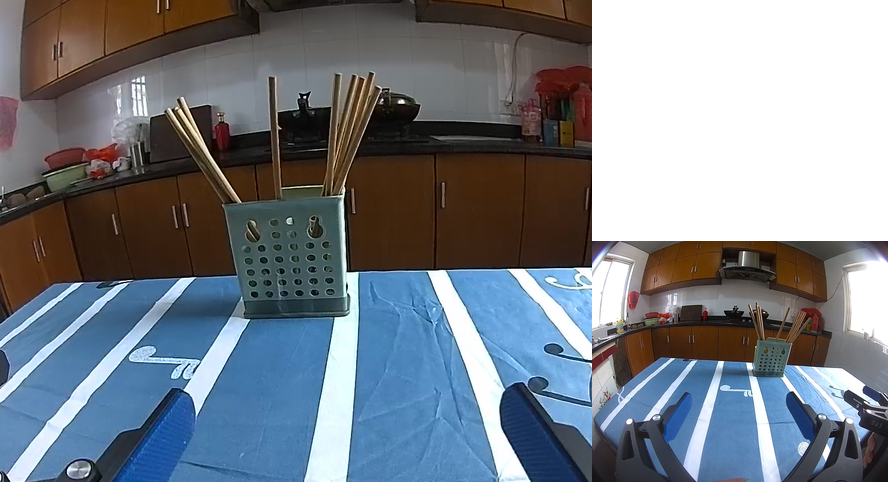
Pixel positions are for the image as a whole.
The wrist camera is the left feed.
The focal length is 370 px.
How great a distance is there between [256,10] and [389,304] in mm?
1949

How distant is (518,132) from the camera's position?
1772 mm

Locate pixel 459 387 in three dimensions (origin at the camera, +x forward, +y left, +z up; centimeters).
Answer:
(27.3, -13.7, -12.3)

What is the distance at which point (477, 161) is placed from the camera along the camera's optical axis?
4.511ft

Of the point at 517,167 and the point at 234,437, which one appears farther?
the point at 517,167

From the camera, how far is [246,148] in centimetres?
197.2

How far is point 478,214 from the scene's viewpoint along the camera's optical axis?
4.719ft

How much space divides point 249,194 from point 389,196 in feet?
1.93

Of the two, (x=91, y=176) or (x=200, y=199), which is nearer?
(x=200, y=199)

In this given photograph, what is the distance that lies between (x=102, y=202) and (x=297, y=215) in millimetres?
1668

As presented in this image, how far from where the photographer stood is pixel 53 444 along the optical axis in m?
0.24

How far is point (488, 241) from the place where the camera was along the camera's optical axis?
4.799 feet

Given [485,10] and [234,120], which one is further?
[234,120]

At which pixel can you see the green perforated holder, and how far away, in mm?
(289, 271), 414 mm

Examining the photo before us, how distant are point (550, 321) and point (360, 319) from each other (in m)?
0.23

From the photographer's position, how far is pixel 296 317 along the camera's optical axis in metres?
0.43

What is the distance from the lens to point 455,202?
1442mm

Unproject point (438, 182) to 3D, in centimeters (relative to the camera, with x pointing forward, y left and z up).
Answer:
(143.2, -57.7, 25.2)
